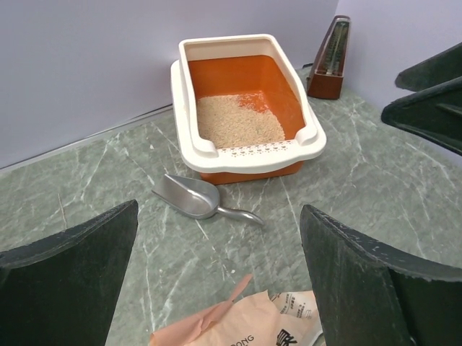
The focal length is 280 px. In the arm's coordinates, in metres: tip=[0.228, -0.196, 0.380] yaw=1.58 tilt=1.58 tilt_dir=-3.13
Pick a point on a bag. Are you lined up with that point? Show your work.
Bag: pixel (284, 320)
Spot straight below the gripper: (216, 319)
Error right in the image ~ 0.080 m
Error up in the image ~ 0.000 m
Image right, in the arm's axes = (cos(yaw), sin(yaw)) = (cos(1.58), sin(1.58)) = (-0.009, 1.000)
Image up, in the arm's axes = (-sin(yaw), cos(yaw)) = (-1.000, -0.009)
Move = error right * image right + error up * image up = 0.080 * (-0.009, 1.000) + 0.000 * (-1.000, -0.009) = (-0.001, 0.080) m
Target = tip + move = (0.228, -0.196) + (-0.001, 0.080) = (0.227, -0.116) m
Distance to move = sqrt((-0.001)**2 + 0.080**2) = 0.080 m
Lined up (within 0.02 m)? 0.080 >= 0.02, so no
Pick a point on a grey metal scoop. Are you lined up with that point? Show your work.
Grey metal scoop: pixel (195, 197)
Spot straight below the gripper: (216, 319)
Error right in the image ~ -0.056 m
Error up in the image ~ 0.261 m
Image right, in the arm's axes = (cos(yaw), sin(yaw)) = (cos(1.58), sin(1.58)) = (-0.009, 1.000)
Image up, in the arm's axes = (-sin(yaw), cos(yaw)) = (-1.000, -0.009)
Move = error right * image right + error up * image up = -0.056 * (-0.009, 1.000) + 0.261 * (-1.000, -0.009) = (-0.260, -0.058) m
Target = tip + move = (0.228, -0.196) + (-0.260, -0.058) = (-0.032, -0.254) m
Distance to move = sqrt((-0.260)**2 + (-0.058)**2) = 0.266 m
Lined up (within 0.02 m)? 0.266 >= 0.02, so no
